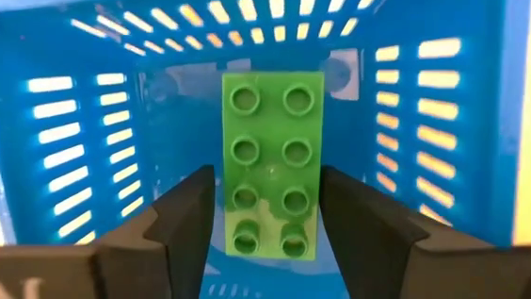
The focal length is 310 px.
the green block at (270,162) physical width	3.2 centimetres
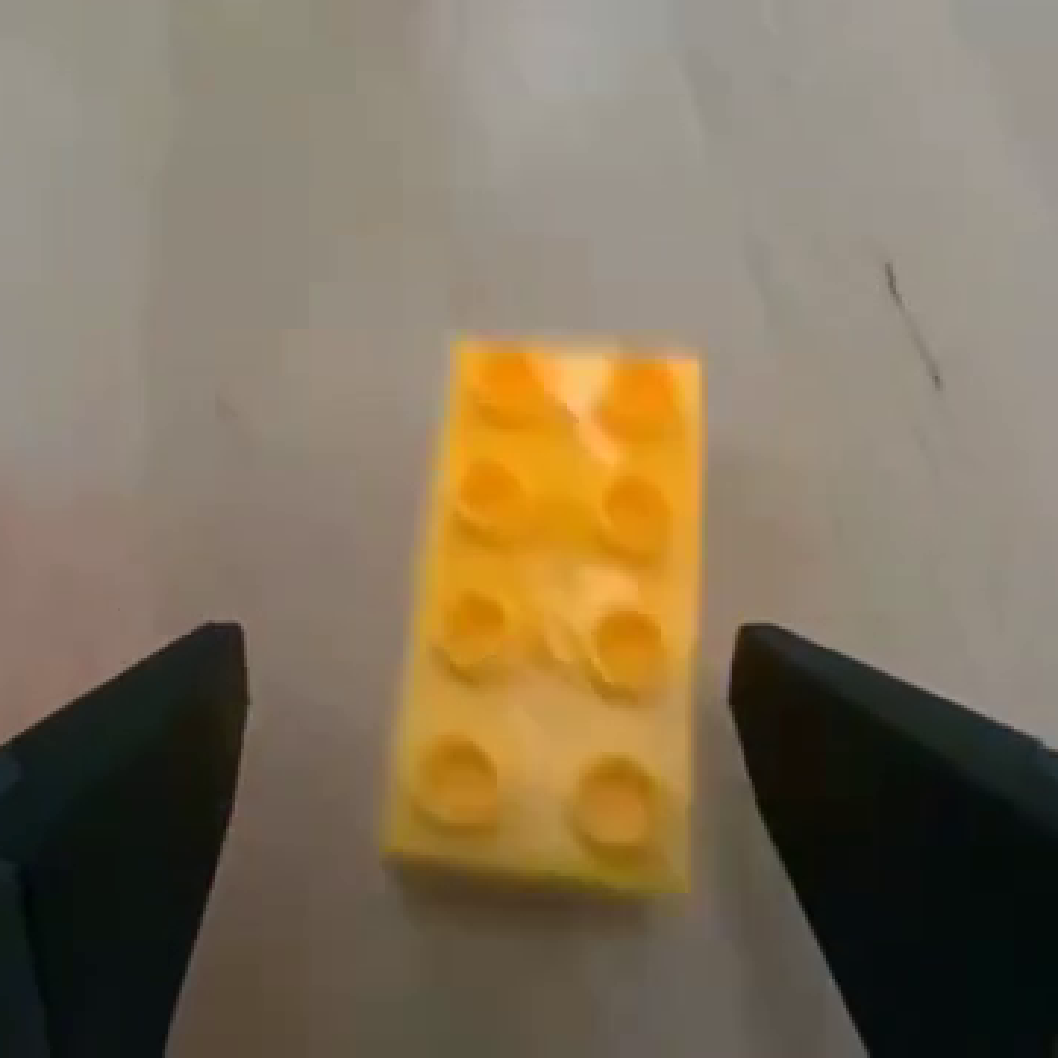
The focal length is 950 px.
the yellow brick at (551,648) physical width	3.1 centimetres
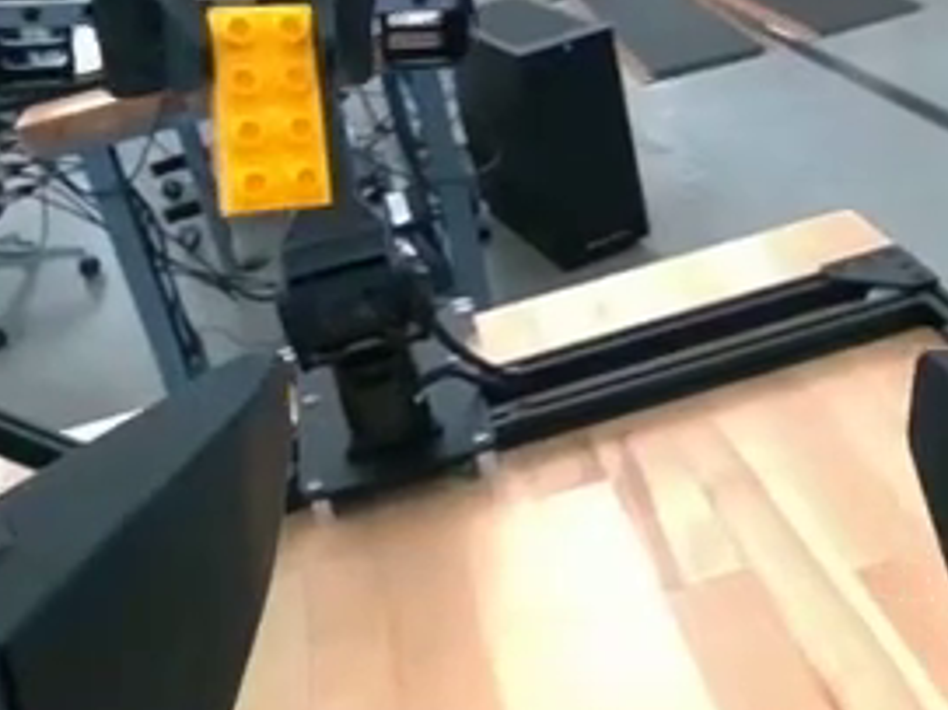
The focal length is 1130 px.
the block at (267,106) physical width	3.6 centimetres
